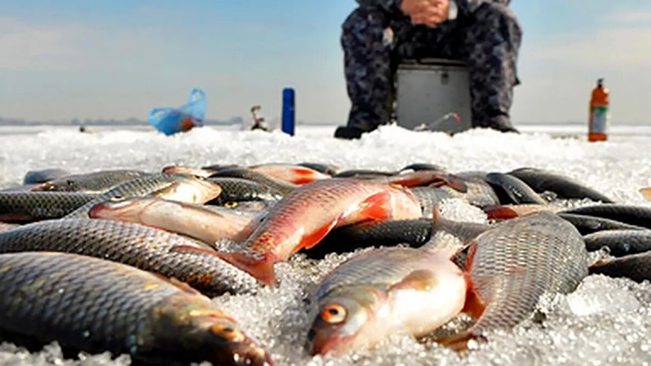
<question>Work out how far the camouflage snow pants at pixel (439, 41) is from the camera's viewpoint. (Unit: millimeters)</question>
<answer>4914</answer>
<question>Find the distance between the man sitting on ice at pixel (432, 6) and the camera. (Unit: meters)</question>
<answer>4.681</answer>
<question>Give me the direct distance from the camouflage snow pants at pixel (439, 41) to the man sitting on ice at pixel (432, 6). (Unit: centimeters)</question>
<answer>27.3</answer>
